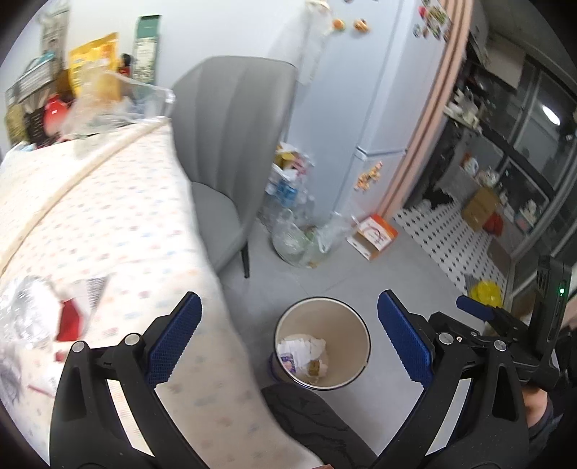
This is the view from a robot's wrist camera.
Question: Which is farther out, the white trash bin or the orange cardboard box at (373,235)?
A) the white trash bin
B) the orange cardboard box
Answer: B

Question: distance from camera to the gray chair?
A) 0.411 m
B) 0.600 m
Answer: B

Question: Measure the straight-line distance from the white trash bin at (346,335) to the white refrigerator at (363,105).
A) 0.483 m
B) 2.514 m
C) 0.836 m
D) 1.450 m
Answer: C

